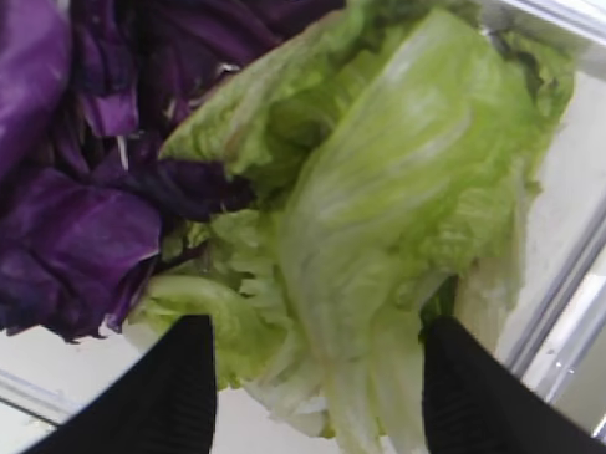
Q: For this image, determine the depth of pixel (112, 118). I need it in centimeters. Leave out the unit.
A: 15.7
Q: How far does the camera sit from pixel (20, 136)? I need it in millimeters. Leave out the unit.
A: 149
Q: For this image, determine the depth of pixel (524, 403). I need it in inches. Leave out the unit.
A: 3.4
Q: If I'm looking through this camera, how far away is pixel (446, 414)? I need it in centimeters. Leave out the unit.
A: 10.3
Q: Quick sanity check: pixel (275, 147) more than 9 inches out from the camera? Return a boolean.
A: false
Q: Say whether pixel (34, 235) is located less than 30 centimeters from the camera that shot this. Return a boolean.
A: true
